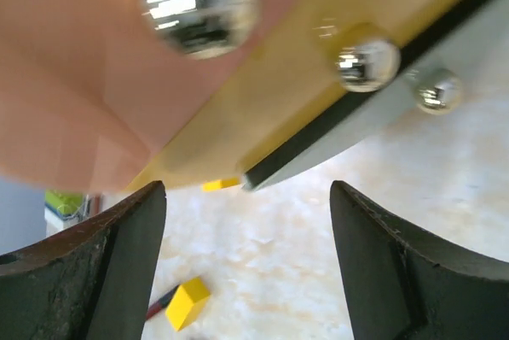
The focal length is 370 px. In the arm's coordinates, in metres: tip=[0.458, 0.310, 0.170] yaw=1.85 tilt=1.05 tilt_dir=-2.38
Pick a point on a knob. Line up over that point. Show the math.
Knob: pixel (200, 0)
Going straight down, the gripper lands at: (380, 168)
Error right in the image ≈ 0.030 m, ignoring height (the point only appears left of the landing spot because of the viewpoint)
Error up in the image ≈ 0.054 m
Image right, in the arm's axes = (cos(yaw), sin(yaw)) = (cos(1.85), sin(1.85)) = (-0.276, 0.961)
Image up, in the arm's axes = (-sin(yaw), cos(yaw)) = (-0.961, -0.276)
Move = error right × image right + error up × image up = 0.030 × (-0.276, 0.961) + 0.054 × (-0.961, -0.276) = (-0.060, 0.014) m
New position = tip + move = (0.458, 0.310) + (-0.060, 0.014) = (0.398, 0.324) m
Length of the move = √((-0.060)² + 0.014²) = 0.062 m
Lined up before the move (within 0.02 m)? 0.062 ≥ 0.02, so no
